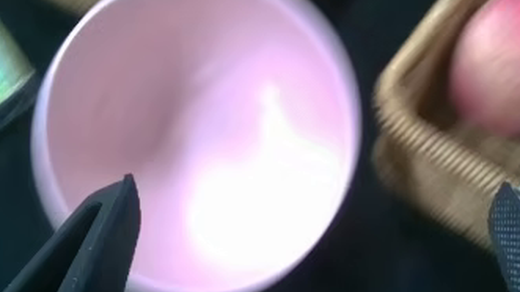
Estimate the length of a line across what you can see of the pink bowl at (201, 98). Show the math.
True span ≈ 15.0 cm
Edge pixels: (81, 22), (318, 238)
Span in pixels = √((318 - 81)² + (238 - 22)²) = 321 px
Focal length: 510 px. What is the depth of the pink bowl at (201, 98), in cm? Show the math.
Distance = focal length × true span / span in pixels = 510 × 15.0 / 321 = 23.8 cm
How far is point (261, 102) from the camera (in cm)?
24.8
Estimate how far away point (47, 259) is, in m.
0.098
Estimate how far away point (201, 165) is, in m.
0.262
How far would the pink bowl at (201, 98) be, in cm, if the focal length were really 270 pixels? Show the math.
Distance = focal length × true span / span in pixels = 270 × 15.0 / 321 = 12.6 cm
